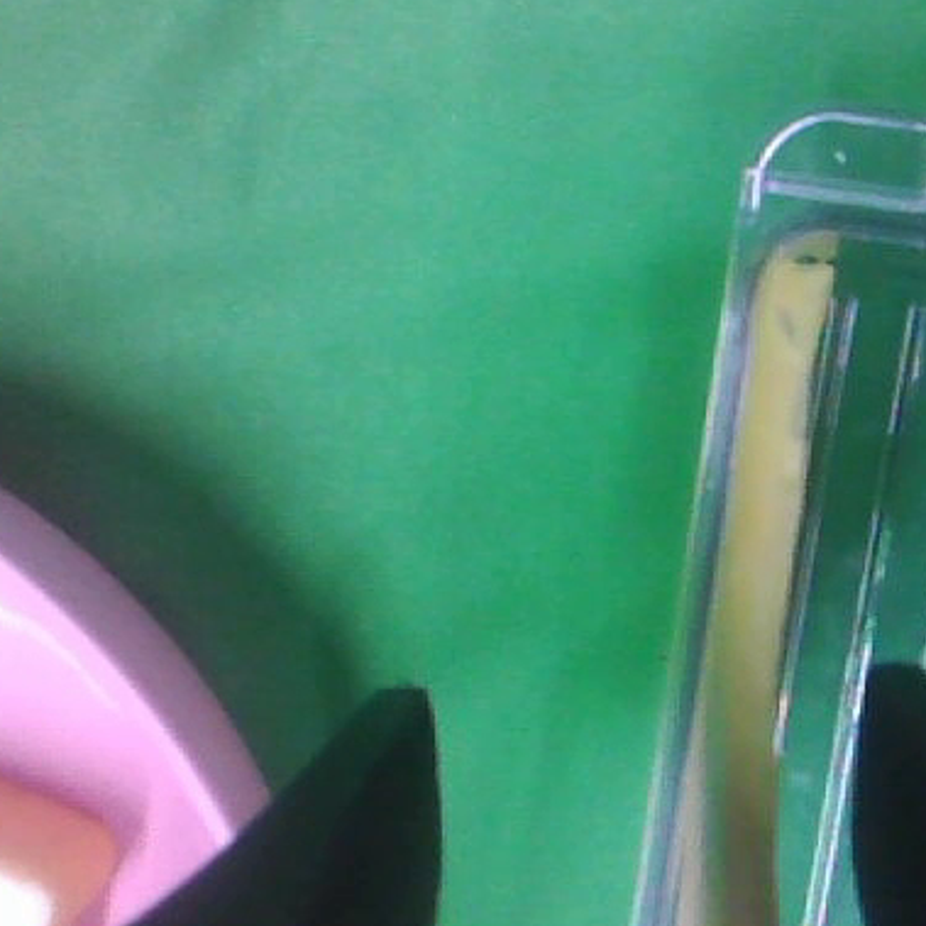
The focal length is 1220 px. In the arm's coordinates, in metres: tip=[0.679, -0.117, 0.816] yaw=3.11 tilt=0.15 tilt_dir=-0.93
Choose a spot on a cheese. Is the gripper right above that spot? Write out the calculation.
Cheese: pixel (743, 736)
Spot straight below the gripper: (661, 540)
Error right in the picture ~ 0.011 m
Error up in the picture ~ 0.008 m (measured in the arm's xy plane; from this camera angle, the point appears below the landing spot)
Picture right, in the arm's axes = (cos(yaw), sin(yaw)) = (cos(3.11), sin(3.11)) = (-1.000, 0.032)
Picture up, in the arm's axes = (-sin(yaw), cos(yaw)) = (-0.032, -1.000)
Move = error right * picture right + error up * picture up = 0.011 * (-1.000, 0.032) + 0.008 * (-0.032, -1.000) = (-0.011, -0.008) m
Goal = tip + move = (0.679, -0.117) + (-0.011, -0.008) = (0.668, -0.125) m
Length of the move = sqrt((-0.011)**2 + (-0.008)**2) = 0.014 m
Lined up (within 0.02 m)? 0.014 < 0.02, so yes
